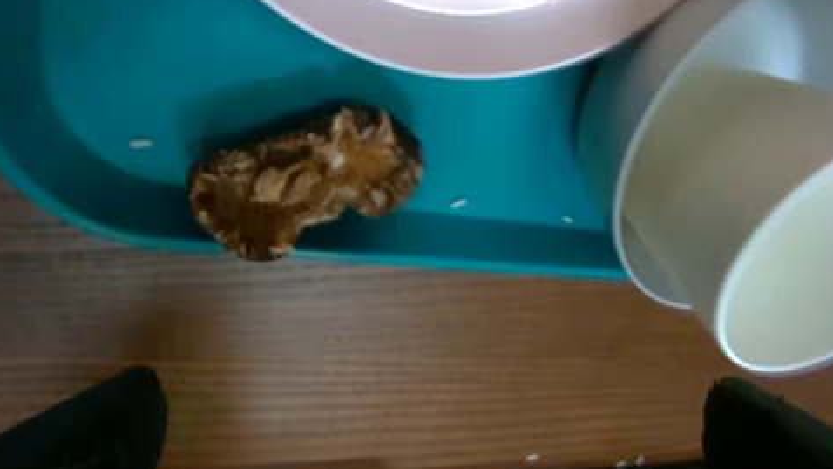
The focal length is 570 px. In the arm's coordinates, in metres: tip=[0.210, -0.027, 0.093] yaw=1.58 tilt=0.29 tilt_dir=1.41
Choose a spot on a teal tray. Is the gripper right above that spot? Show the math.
Teal tray: at (115, 47)
Where the gripper would land: (354, 179)
Gap right in the image ~ -0.059 m
Gap up in the image ~ 0.038 m
Image right, in the arm's axes = (cos(yaw), sin(yaw)) = (cos(1.58), sin(1.58)) = (-0.009, 1.000)
Image up, in the arm's axes = (-sin(yaw), cos(yaw)) = (-1.000, -0.009)
Move = gap right * image right + gap up * image up = -0.059 * (-0.009, 1.000) + 0.038 * (-1.000, -0.009) = (-0.037, -0.059) m
New position = tip + move = (0.210, -0.027) + (-0.037, -0.059) = (0.173, -0.086) m
Distance to move = sqrt((-0.037)**2 + (-0.059)**2) = 0.070 m
Lined up (within 0.02 m)? 0.070 >= 0.02, so no
